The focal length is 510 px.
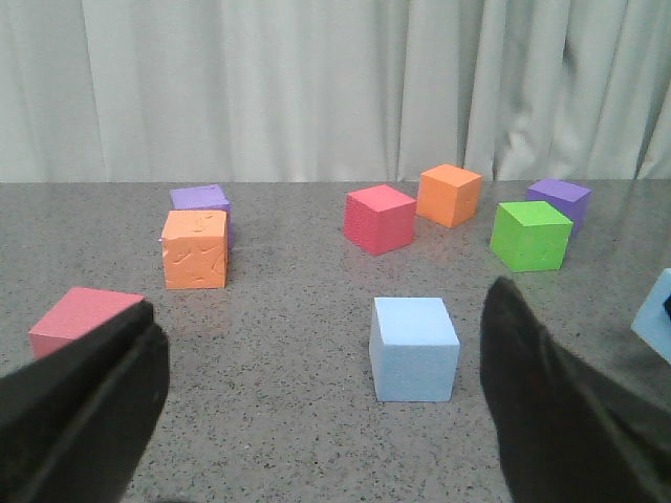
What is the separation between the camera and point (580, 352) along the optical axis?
1.554 feet

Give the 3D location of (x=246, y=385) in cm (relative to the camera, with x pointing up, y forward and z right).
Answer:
(-12.8, 42.0, -7.3)

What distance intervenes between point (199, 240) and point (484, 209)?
423 mm

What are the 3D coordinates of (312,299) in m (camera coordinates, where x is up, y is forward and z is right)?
(-0.073, 0.529, -0.024)

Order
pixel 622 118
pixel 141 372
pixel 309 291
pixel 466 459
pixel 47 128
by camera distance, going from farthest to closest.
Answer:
pixel 622 118 > pixel 47 128 > pixel 309 291 > pixel 466 459 > pixel 141 372

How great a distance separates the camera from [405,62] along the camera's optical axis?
2.454 ft

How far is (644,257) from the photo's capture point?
63.6 cm

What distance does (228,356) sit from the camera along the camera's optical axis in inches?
17.66

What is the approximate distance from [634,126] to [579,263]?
1.216 feet

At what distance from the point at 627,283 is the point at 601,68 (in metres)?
0.372

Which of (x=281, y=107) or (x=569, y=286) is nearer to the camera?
(x=569, y=286)

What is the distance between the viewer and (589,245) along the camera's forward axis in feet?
2.156

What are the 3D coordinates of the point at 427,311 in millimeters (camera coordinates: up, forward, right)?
(-68, 420, 74)

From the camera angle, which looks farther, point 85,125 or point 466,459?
point 85,125

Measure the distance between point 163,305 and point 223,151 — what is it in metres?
0.331

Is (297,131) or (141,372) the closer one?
(141,372)

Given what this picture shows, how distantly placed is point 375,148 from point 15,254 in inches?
19.58

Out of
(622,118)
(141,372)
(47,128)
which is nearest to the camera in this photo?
(141,372)

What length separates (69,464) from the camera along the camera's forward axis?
0.071m

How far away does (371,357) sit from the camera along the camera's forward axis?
445 mm

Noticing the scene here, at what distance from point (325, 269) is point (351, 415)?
20.8 centimetres

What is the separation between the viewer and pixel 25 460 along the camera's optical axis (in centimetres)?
6.4

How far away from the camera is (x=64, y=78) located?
706 millimetres
